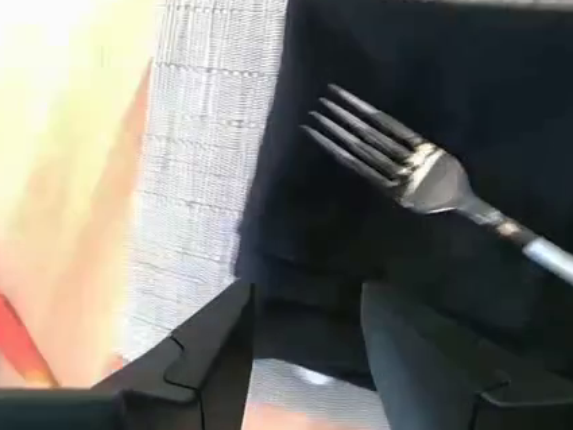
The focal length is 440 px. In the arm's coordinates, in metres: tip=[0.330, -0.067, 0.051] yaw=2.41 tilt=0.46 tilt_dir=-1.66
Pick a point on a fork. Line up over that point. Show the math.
Fork: at (407, 167)
Going straight down, the gripper lands at: (331, 284)
Offset right in the image ≈ 0.025 m
Offset up in the image ≈ 0.038 m
Image right, in the arm's axes = (cos(yaw), sin(yaw)) = (cos(2.41), sin(2.41)) = (-0.744, 0.668)
Image up, in the arm's axes = (-sin(yaw), cos(yaw)) = (-0.668, -0.744)
Move = offset right * image right + offset up * image up = 0.025 * (-0.744, 0.668) + 0.038 * (-0.668, -0.744) = (-0.044, -0.012) m
Goal = tip + move = (0.330, -0.067) + (-0.044, -0.012) = (0.286, -0.079) m
Distance to move = sqrt((-0.044)^2 + (-0.012)^2) = 0.046 m
Lined up before moving (within 0.02 m)? 0.046 >= 0.02, so no
